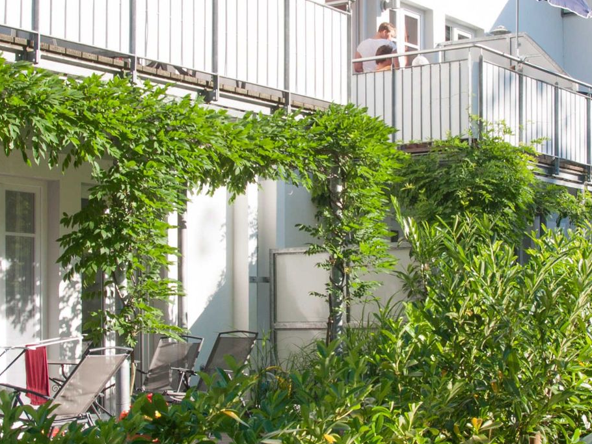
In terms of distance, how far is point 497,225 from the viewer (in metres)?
11.8

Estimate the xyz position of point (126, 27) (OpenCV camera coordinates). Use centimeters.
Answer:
(-136, -157, 996)

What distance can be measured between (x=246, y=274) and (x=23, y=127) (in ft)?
19.0

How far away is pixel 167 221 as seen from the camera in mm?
11099

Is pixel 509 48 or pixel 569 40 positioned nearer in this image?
pixel 509 48

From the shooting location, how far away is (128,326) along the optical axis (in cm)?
970

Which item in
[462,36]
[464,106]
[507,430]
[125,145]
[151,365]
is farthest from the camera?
[462,36]

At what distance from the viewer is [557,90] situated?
630 inches

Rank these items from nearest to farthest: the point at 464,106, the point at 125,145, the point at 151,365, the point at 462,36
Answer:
the point at 125,145, the point at 151,365, the point at 464,106, the point at 462,36

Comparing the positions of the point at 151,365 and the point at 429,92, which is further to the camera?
the point at 429,92

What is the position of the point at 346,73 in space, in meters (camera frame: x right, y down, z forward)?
(0.52, -1.52, 12.46)

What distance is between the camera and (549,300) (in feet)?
23.1

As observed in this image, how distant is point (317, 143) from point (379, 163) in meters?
0.93

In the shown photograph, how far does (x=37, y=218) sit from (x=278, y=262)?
9.82ft

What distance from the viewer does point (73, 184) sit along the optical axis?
12698 mm

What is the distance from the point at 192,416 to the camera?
5554 millimetres

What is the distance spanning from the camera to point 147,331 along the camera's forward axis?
9912 mm

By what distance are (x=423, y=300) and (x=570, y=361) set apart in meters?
1.15

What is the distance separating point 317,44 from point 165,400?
6.90 m

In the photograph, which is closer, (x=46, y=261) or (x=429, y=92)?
(x=46, y=261)

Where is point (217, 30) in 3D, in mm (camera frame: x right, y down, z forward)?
(-687, -1694, 10835)

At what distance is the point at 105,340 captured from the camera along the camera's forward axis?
9.66 metres

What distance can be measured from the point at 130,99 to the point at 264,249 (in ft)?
17.8
